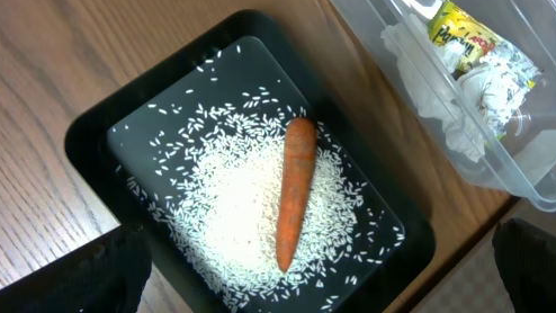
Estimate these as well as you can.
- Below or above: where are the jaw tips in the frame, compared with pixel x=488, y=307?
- above
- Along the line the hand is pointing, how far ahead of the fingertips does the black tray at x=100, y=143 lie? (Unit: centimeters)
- 18.5 cm
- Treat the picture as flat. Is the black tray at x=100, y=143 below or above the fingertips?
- above
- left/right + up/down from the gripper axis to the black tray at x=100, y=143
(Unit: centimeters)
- left: 18.0 cm and down: 8.3 cm
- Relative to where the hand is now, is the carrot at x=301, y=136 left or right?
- left
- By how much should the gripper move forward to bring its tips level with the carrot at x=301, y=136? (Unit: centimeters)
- 20.1 cm
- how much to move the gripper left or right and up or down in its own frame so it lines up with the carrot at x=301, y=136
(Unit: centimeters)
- left: 1.6 cm and down: 8.5 cm
